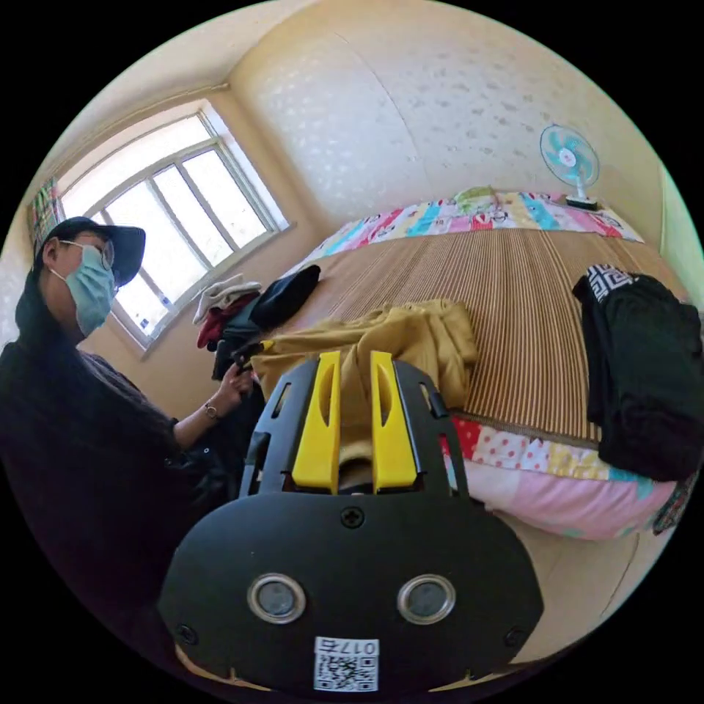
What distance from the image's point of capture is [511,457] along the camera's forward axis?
0.692 feet

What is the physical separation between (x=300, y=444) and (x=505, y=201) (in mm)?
1470

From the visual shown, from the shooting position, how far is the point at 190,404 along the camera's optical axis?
1.418m

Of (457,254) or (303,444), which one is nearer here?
(303,444)

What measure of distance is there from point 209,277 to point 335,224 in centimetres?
126.9

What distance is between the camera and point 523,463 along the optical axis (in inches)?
7.70

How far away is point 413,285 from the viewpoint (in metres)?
0.573

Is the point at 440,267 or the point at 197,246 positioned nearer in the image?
the point at 440,267

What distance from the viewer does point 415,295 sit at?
20.76 inches

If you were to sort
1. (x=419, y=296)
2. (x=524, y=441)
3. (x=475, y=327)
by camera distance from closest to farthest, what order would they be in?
(x=524, y=441)
(x=475, y=327)
(x=419, y=296)

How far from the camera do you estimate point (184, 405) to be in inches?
54.46

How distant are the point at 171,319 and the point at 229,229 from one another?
96.3cm

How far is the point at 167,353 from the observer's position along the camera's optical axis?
4.052 feet

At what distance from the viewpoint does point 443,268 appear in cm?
57.1

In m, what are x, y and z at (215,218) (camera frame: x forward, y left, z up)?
(1.328, 1.212, 1.236)

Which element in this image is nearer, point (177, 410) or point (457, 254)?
point (457, 254)

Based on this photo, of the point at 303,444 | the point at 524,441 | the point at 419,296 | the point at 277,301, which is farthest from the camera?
the point at 277,301

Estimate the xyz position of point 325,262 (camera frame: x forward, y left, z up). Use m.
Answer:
(1.120, 0.161, 0.559)

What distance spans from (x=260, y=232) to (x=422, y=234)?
1654 millimetres

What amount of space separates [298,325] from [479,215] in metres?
1.013

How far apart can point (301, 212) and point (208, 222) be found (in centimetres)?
90.5

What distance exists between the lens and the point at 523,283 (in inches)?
15.13

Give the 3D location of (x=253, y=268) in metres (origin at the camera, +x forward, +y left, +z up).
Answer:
(1.572, 0.868, 0.790)
